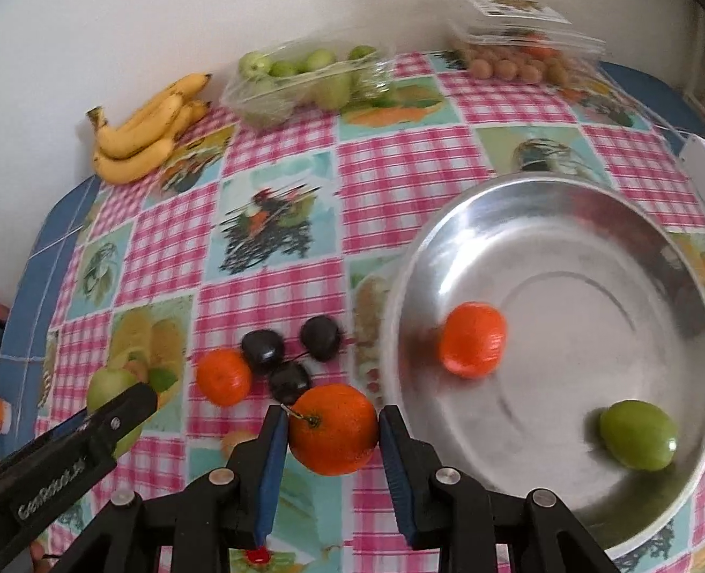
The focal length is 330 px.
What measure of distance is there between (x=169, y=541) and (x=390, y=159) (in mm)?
278

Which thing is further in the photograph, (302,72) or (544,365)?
(302,72)

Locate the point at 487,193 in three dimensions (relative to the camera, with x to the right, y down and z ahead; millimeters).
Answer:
(84, -60, 188)

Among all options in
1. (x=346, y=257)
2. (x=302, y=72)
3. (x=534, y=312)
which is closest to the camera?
(x=534, y=312)

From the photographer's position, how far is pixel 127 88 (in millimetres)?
342

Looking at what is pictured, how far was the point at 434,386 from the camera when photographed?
0.173 metres

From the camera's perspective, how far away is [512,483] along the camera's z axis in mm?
139

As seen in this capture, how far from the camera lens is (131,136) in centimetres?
33.5

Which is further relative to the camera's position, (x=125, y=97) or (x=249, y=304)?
(x=125, y=97)

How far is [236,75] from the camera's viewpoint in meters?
0.324

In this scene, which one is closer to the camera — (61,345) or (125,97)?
(61,345)

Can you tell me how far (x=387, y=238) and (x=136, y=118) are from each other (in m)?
0.409

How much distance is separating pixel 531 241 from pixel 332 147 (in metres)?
0.187

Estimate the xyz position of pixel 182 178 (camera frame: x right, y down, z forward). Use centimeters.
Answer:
(-19.3, -13.2, 33.2)

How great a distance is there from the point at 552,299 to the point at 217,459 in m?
0.241

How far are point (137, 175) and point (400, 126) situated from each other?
0.347 m

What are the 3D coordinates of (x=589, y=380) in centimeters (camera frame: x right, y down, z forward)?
(14.2, 5.0, 15.3)

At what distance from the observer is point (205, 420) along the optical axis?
0.648ft

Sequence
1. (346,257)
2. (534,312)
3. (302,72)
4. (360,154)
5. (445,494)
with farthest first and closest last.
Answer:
(302,72), (360,154), (346,257), (534,312), (445,494)

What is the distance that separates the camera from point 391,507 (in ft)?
0.489

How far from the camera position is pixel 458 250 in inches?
7.74

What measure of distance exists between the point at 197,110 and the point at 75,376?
377mm

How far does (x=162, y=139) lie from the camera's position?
1.168ft
